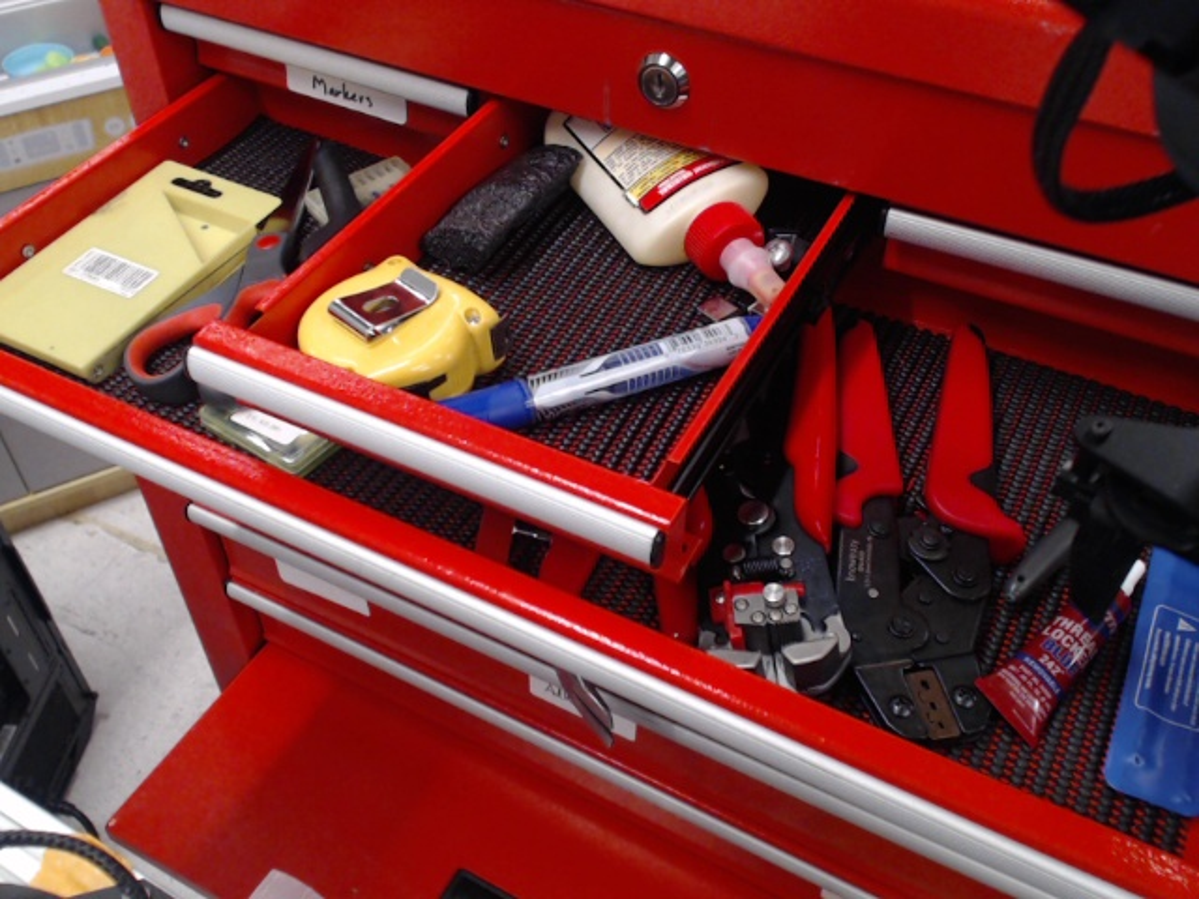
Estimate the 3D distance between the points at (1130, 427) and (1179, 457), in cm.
1.4
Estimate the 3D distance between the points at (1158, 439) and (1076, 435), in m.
0.021
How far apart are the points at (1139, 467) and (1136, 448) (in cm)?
0.6
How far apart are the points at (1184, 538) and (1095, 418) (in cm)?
4.0
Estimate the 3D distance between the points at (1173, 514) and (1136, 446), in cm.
2.4
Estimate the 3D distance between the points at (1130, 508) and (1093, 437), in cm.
2.5
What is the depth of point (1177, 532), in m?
0.309
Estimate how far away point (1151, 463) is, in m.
0.301
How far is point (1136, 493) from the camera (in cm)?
31.6
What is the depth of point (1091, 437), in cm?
30.7
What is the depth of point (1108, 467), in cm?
30.4
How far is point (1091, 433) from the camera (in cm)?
30.8
